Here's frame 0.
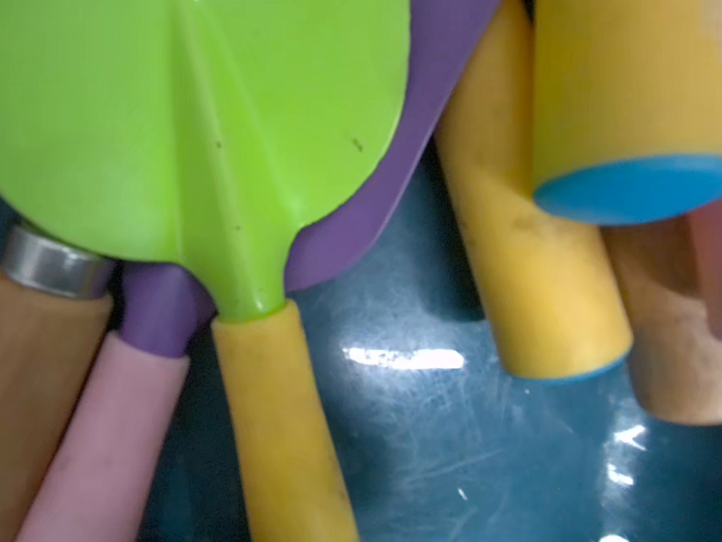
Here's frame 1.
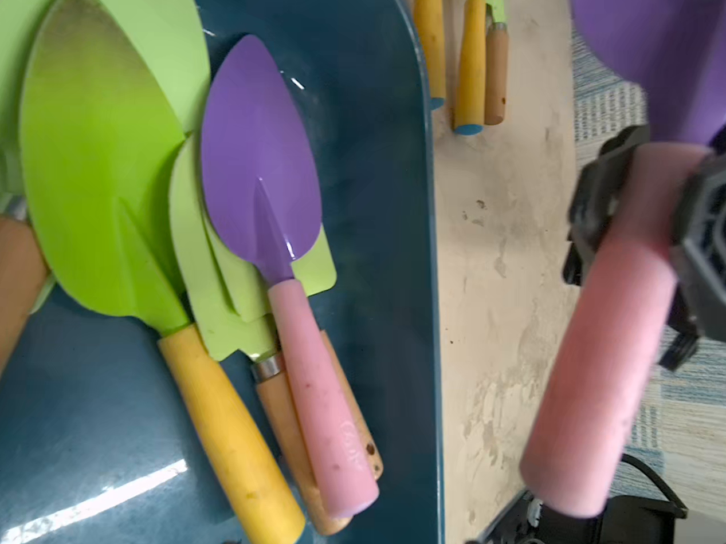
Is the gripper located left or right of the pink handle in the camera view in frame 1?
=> Left
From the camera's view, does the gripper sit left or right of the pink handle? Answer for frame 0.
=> Right
